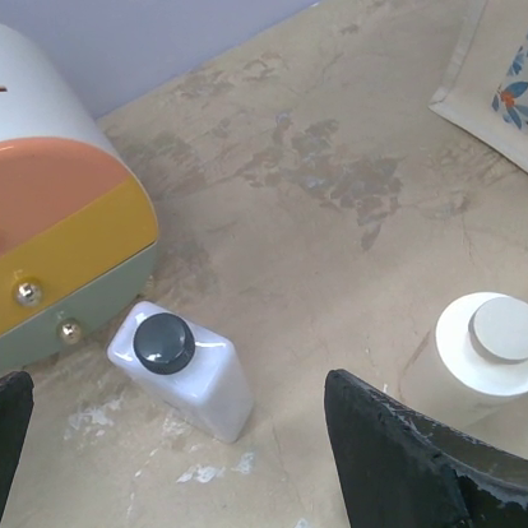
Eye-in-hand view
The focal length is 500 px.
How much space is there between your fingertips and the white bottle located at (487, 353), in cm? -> 22.2 cm
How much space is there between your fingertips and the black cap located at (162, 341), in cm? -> 14.3 cm
